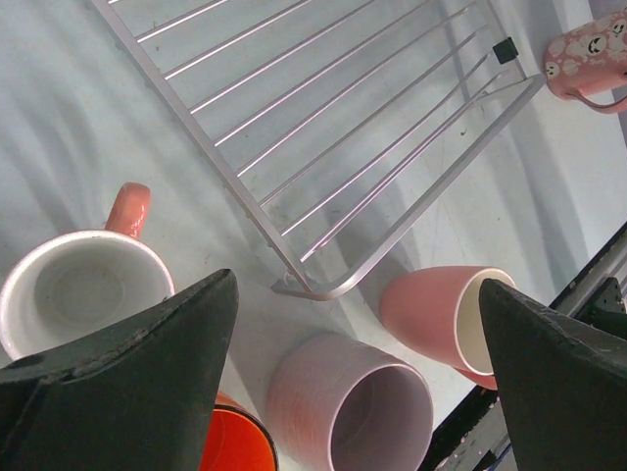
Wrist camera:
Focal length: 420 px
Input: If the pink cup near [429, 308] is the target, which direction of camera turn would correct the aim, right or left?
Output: Right.
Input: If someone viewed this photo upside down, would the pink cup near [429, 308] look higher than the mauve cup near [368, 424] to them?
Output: No.
